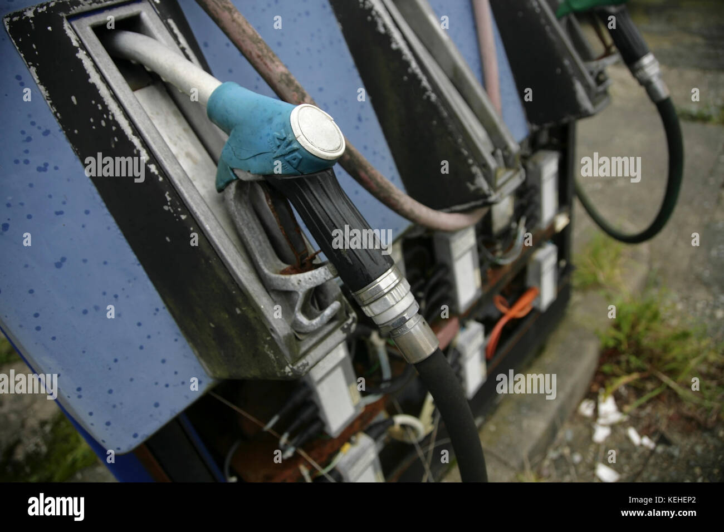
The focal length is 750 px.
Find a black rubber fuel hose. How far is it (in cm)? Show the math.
Location: (672, 130)
Endpoints: (624, 6), (648, 239)
Span in the image = sqrt((648 - 624)**2 + (239 - 6)**2) = 234 px
True span ~ 39.7 cm
Distance = focal length * true span / span in the image = 750 * 39.7 / 234 = 127.2 cm
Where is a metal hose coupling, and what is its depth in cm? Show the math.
Location: (398, 315)
Endpoints: (374, 280), (427, 356)
Span in the image = sqrt((427 - 374)**2 + (356 - 280)**2) = 93 px
True span ~ 9.2 cm
Distance = focal length * true span / span in the image = 750 * 9.2 / 93 = 74.2 cm
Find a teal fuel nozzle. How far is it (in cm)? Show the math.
Location: (272, 135)
Endpoints: (209, 118), (344, 151)
Span in the image = sqrt((344 - 209)**2 + (151 - 118)**2) = 139 px
True span ~ 12.7 cm
Distance = focal length * true span / span in the image = 750 * 12.7 / 139 = 68.5 cm
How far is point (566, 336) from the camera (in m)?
1.840
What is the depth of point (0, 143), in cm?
72.6
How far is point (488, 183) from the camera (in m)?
0.991
